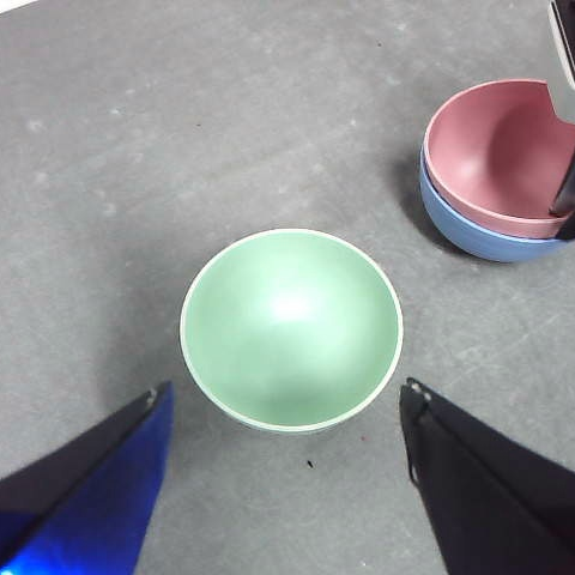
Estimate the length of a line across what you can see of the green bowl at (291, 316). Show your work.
Physical span ~ 14.9 cm
Opposite edges: (181, 330), (401, 330)
Span in pixels = 401 - 181 = 220 px
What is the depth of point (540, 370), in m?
0.425
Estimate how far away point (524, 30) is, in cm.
63.0
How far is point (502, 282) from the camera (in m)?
0.465
